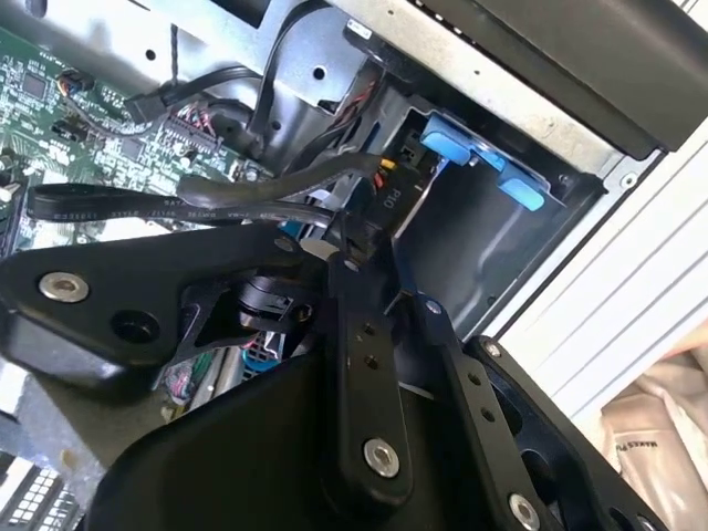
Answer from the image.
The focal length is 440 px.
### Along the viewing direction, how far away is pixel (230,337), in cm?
Close to 10.1 cm.

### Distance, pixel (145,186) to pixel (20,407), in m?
Approximately 0.242 m.

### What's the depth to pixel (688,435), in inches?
Around 21.9 in.

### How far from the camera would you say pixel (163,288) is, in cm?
I'd say 7.7 cm.

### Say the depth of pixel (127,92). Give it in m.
Somewhere near 0.261 m.

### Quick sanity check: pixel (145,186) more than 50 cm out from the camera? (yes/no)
no

